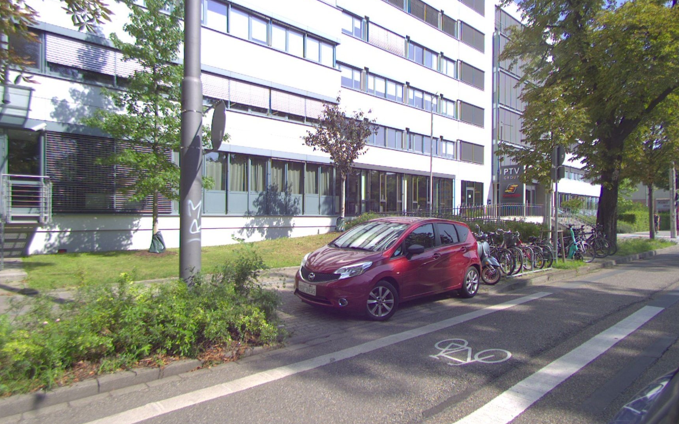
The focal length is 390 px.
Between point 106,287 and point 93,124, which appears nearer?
point 106,287

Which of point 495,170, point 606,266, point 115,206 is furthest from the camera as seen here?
point 495,170

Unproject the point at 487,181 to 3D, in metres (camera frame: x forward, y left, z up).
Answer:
(33.89, -12.60, 2.48)

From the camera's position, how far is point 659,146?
2096 centimetres

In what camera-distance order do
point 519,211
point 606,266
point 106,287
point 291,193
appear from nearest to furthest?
point 106,287 → point 606,266 → point 291,193 → point 519,211

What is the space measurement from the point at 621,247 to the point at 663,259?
1691mm

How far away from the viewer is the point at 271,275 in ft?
30.3

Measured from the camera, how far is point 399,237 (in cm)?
637

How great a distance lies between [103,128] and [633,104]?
1752cm

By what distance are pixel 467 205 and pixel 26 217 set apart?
24094 millimetres

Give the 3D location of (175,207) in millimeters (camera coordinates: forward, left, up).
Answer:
(14861, 6385, 165)

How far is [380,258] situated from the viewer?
19.5ft

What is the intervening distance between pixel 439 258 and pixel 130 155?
327 inches

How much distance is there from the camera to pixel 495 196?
3484 cm

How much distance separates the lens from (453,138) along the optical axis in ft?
100

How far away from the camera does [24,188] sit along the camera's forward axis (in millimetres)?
11778

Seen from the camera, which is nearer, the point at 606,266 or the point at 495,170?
the point at 606,266

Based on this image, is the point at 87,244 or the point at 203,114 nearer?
the point at 203,114

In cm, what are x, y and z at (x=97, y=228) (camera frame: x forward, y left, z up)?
(1307, 835, -56)

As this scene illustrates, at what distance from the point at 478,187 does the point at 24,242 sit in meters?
33.1

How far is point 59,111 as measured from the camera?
1223cm

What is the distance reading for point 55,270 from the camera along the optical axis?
850 centimetres

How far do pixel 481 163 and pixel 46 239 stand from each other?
3050 centimetres
